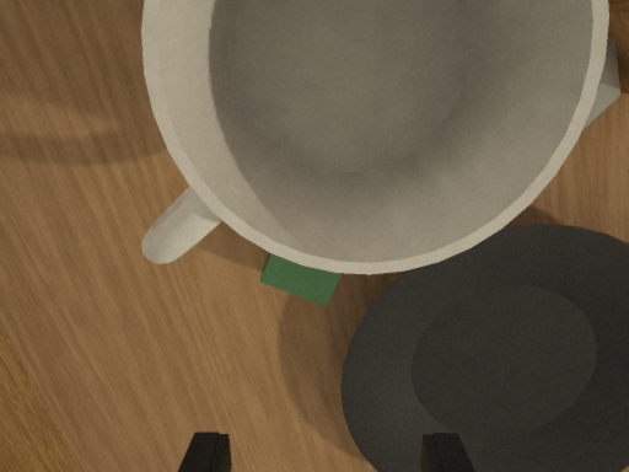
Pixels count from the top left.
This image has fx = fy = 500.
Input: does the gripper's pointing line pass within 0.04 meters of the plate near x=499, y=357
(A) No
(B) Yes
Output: A
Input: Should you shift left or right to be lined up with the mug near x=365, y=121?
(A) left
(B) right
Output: B
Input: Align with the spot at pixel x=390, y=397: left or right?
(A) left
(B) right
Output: B
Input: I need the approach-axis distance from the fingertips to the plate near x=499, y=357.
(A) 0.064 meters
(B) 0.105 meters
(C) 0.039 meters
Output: B
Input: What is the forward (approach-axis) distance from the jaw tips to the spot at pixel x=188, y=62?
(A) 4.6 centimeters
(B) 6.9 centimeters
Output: A
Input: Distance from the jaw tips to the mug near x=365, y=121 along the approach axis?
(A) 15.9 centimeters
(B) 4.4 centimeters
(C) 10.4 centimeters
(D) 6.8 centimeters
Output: C
